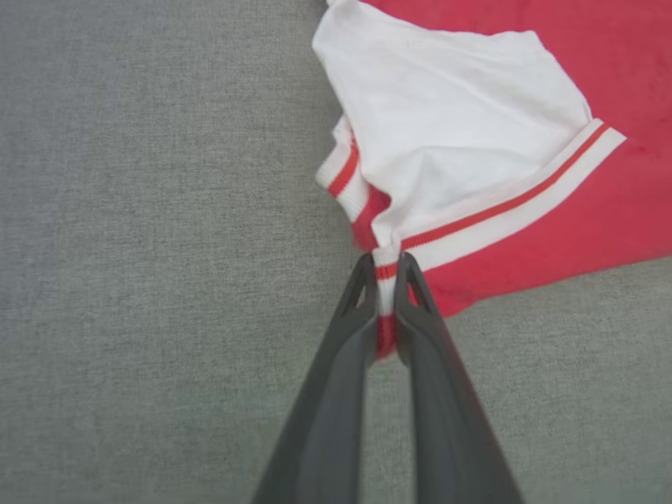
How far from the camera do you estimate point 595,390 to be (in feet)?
0.461

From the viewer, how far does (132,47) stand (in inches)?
6.51

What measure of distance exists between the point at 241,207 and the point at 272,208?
0.043 feet

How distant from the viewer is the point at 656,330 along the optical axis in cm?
14.6

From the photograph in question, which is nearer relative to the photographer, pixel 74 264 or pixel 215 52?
pixel 74 264

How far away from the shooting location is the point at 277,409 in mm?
137

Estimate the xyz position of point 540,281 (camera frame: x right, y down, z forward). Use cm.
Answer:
(9.3, 1.3, 14.6)

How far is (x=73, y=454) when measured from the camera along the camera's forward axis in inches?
5.28

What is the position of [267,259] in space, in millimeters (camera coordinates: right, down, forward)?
(-28, 3, 146)

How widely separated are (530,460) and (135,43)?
0.851 ft

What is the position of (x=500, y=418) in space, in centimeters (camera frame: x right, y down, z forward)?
(6.9, 7.0, 13.8)

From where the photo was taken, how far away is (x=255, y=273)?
14.5cm

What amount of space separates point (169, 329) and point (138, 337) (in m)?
0.012

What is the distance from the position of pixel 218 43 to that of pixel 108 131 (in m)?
0.065

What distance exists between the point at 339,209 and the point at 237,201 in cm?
4.3

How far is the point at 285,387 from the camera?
5.45 inches

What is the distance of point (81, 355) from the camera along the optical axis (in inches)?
5.47

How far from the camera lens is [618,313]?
0.146 metres

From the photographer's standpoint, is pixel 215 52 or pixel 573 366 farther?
pixel 215 52

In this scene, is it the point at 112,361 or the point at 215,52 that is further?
the point at 215,52

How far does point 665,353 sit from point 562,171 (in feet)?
0.331
